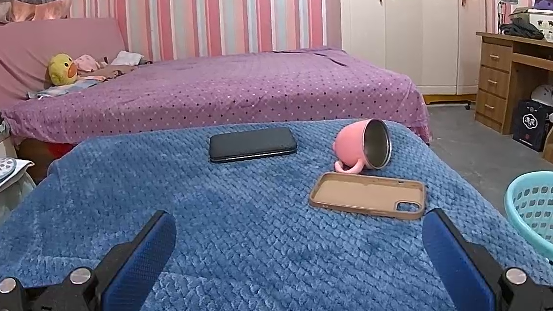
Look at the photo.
Would sliding the black phone at <257, 143> rightward in the image start closing the horizontal gap to the pink mug at <361, 145>?
A) yes B) no
=> A)
If a vertical line swept across the image from right to left, which would it hit last: the pink mug at <361, 145> or the black phone at <257, 143>?
A) the black phone B) the pink mug
=> A)
